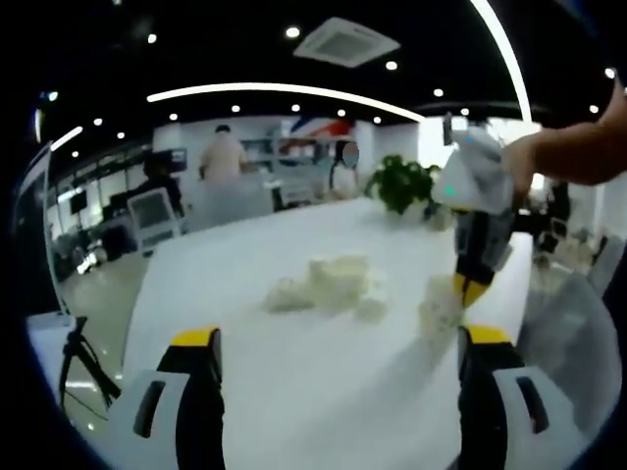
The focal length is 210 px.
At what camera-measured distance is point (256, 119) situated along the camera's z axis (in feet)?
15.102

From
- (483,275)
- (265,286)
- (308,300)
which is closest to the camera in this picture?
(483,275)

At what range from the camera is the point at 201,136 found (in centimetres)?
405.4

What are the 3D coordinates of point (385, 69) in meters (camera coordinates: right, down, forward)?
(1.298, -3.293, 2.975)

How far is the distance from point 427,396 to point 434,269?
375 millimetres

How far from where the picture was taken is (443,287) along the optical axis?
0.228 metres

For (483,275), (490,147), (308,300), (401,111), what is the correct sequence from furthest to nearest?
(401,111) > (308,300) > (483,275) > (490,147)

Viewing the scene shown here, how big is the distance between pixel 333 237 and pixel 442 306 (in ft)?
1.844

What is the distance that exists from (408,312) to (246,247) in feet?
1.879

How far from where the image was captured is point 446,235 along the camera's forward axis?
0.712 meters

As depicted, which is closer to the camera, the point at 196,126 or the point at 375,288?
the point at 375,288

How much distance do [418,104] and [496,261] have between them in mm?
5816

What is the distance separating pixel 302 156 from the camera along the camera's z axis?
17.725 feet

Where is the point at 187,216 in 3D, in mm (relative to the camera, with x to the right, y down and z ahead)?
(-901, -137, 1297)

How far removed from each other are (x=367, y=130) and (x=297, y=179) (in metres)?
4.430

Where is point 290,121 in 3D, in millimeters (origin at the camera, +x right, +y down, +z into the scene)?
(-667, -3060, 5036)

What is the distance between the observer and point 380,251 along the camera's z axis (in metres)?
0.620

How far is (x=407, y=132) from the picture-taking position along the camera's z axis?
5.349 meters

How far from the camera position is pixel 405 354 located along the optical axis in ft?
0.852

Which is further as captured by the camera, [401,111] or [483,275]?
[401,111]

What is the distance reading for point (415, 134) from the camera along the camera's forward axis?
5164 mm

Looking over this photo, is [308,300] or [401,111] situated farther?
[401,111]

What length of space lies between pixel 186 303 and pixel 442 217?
934mm
